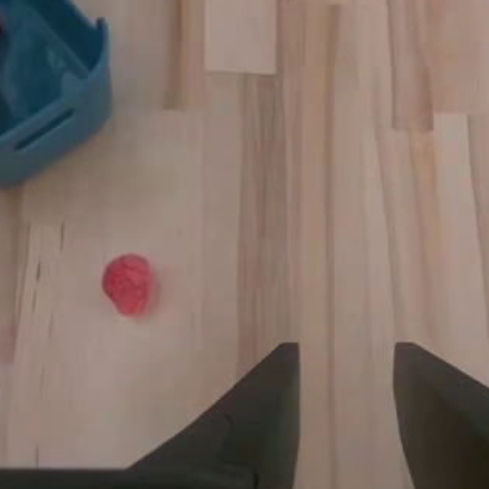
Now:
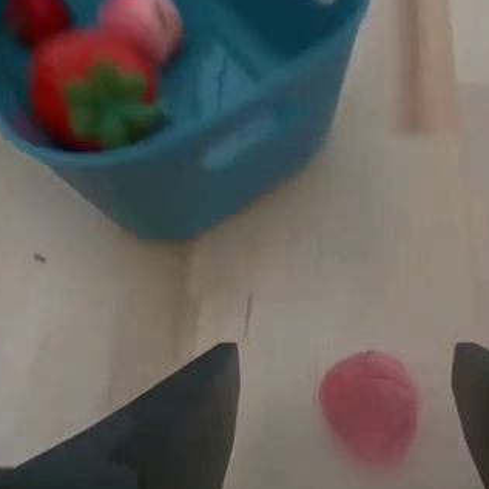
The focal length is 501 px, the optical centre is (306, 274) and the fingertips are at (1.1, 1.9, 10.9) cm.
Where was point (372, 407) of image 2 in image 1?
[126, 285]
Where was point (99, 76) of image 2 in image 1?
out of view
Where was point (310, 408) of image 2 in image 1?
[101, 288]
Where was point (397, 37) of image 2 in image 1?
[165, 28]
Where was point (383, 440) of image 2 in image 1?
[133, 301]
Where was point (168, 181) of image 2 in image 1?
out of view
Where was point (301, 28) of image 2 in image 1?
[81, 35]
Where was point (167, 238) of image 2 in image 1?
[1, 185]
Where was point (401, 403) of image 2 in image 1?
[140, 280]
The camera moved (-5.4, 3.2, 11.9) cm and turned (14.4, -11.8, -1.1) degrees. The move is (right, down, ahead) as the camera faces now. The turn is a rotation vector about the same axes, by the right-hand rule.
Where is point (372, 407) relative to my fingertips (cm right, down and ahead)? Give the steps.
Same point in image 1: (126, 285)
Lens distortion: small
Without the rotation = (126, 285) rotated by (-14.4, 11.8, 1.1) degrees = (231, 408)
Disparity in x = 231 - 372 = -141 px
Pixels from centre = 231 - 306 = -75 px
Depth = (focal length · move right - pixels from centre · move ahead) / disparity = (501 · (-5.4) - (-75) · 11.9) / (-141) = (-2705.4 - (-892.5)) / (-141) = -1812.9 / (-141) = 12.9 cm
Right of the camera = (x - centre x) · depth / focal length = (372 - 306) · 12.9 / 501 = 1.7 cm
Down from the camera = (y - centre y) · depth / focal length = (407 - 274) · 12.9 / 501 = 3.4 cm
Offset = (right, down, depth) - fingertips = (1.7, 3.4, 12.9) - (1.1, 1.9, 10.9) = (0.6, 1.5, 2.0) cm
Would closing now pinch that exact spot? no
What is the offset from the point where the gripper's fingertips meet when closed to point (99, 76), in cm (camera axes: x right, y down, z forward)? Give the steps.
Same point in image 1: out of view, so can't triangulate
Estimated depth ≈ 15.8 cm
Right of the camera = (x - centre x) · depth / focal length = (99 - 306) · 15.8 / 501 = -6.5 cm
Down from the camera = (y - centre y) · depth / focal length = (76 - 274) · 15.8 / 501 = -6.2 cm
Offset = (right, down, depth) - fingertips = (-6.5, -6.2, 15.8) - (1.1, 1.9, 10.9) = (-7.6, -8.1, 4.9) cm
Would closing now pinch that exact spot? no
